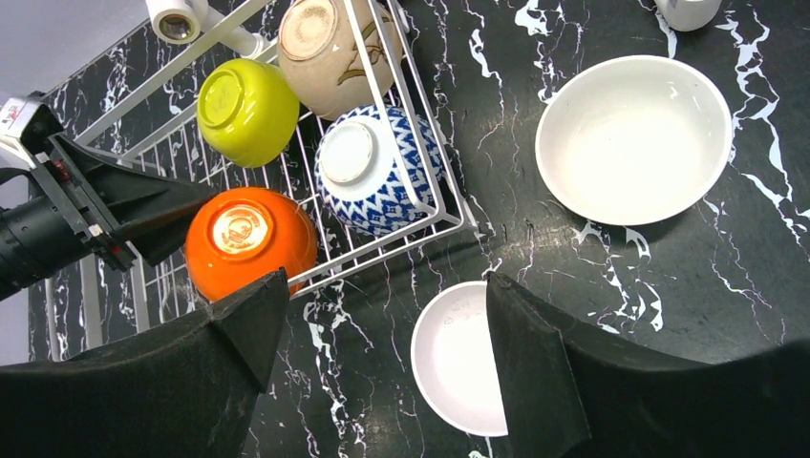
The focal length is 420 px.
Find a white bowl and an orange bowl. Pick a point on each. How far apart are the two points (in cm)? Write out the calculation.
White bowl: at (458, 358), depth ≈ 34.6 cm
Orange bowl: at (250, 243), depth ≈ 33.3 cm
Gap across the image ≈ 19.5 cm
Depth gap = 34.6 − 33.3 = 1.3 cm
Total distance = √(gap across the image² + depth gap²) = √(19.5² + 1.3²) = 19.5 cm
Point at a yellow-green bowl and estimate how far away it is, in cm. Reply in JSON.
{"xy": [246, 110], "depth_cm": 38.4}
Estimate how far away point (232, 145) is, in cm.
39.8
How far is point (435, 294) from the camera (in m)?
0.38
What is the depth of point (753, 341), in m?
0.28
